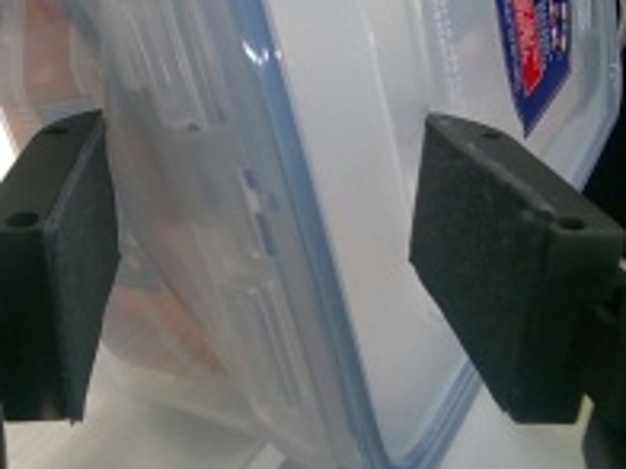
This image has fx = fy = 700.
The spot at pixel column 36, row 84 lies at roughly 0.133 metres from the camera.
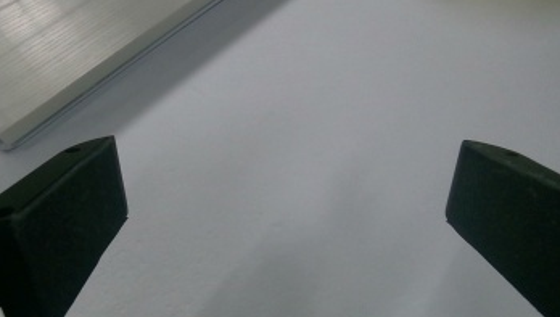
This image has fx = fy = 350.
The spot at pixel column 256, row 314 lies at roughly 0.136 metres from the camera.
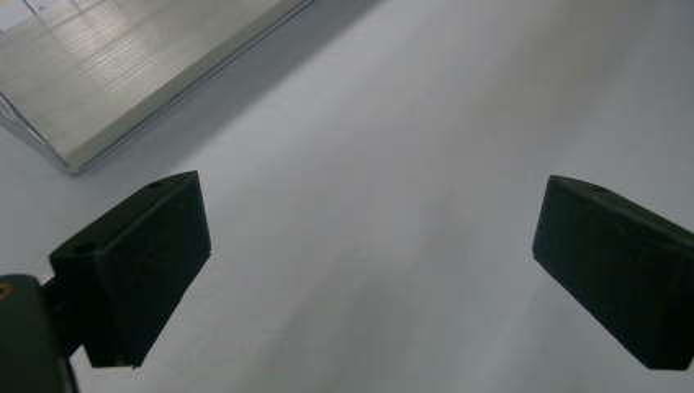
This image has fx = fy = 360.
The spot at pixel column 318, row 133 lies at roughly 0.186 metres from the camera.
